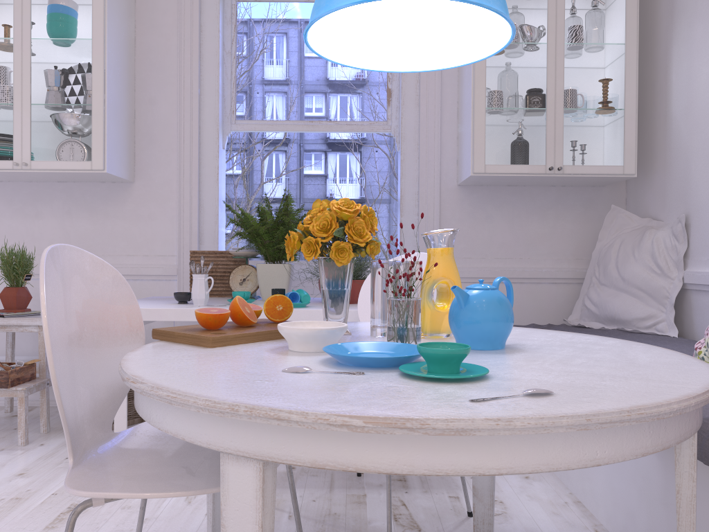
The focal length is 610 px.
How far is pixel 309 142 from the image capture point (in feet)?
22.1

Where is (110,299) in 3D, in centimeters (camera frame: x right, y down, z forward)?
(-53, 7, 133)

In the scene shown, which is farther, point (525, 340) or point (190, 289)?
point (190, 289)

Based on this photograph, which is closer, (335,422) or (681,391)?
(335,422)

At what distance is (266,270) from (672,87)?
6.95 feet

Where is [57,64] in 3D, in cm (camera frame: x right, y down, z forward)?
(-146, -99, 301)

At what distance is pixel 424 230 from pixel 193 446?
2.34 m

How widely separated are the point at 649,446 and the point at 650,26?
297 cm

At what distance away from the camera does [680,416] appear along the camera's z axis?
0.89 m

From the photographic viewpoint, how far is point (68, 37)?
3009 mm

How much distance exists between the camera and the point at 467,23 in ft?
5.98

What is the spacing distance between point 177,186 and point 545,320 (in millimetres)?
2184

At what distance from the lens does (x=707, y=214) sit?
2.64 meters

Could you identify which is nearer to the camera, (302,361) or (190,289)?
(302,361)

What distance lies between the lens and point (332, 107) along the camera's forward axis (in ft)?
11.7

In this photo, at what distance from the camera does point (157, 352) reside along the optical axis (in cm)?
122

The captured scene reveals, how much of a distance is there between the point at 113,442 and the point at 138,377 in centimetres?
39

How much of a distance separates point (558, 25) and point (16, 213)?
304 cm

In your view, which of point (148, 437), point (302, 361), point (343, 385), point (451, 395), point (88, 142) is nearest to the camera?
point (451, 395)

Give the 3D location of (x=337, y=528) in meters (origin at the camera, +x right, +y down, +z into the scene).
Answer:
(-0.05, 0.80, 1.87)

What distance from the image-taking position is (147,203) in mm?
3414

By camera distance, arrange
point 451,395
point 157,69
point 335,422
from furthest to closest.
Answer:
point 157,69
point 451,395
point 335,422

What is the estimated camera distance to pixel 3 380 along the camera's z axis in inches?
103
